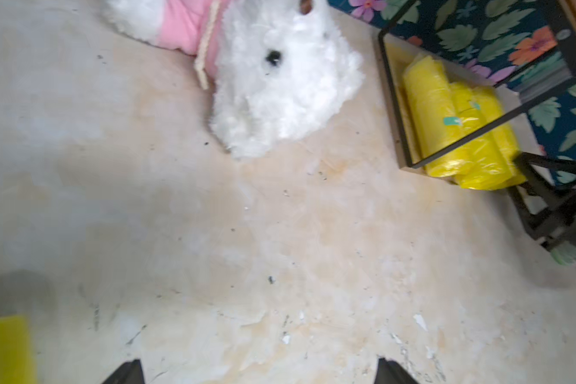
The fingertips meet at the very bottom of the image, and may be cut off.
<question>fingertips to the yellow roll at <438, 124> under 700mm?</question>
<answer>yes</answer>
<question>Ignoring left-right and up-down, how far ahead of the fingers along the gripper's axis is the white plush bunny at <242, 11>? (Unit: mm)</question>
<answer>~190mm</answer>
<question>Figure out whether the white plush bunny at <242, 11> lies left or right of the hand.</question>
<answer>left</answer>
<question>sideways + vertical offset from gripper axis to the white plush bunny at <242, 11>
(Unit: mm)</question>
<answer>16mm left, then 115mm up</answer>
